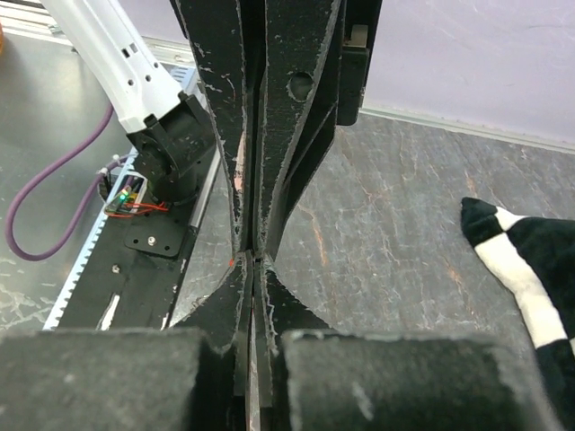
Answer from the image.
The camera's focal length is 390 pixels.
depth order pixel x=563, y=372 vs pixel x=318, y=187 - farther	pixel x=318, y=187
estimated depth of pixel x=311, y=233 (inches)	20
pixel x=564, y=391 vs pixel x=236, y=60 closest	pixel x=236, y=60
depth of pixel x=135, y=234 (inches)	18
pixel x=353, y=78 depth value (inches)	6
